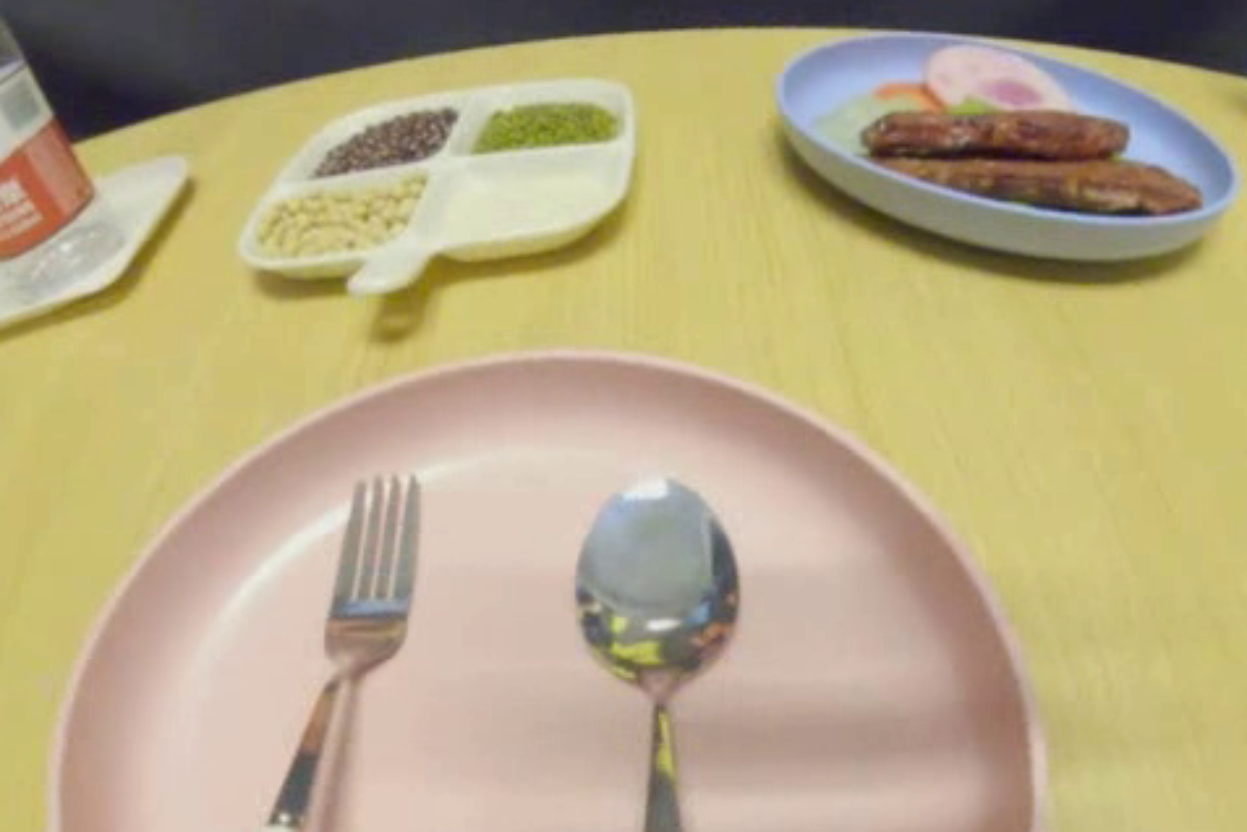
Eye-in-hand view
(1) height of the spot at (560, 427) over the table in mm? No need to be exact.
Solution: 16 mm
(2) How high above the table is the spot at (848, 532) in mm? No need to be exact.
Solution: 18 mm
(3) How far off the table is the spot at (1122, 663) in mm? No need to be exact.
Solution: 0 mm
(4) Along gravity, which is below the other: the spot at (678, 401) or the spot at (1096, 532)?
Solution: the spot at (1096, 532)
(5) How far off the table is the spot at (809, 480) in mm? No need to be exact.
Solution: 21 mm
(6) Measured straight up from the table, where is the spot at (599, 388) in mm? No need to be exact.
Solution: 25 mm
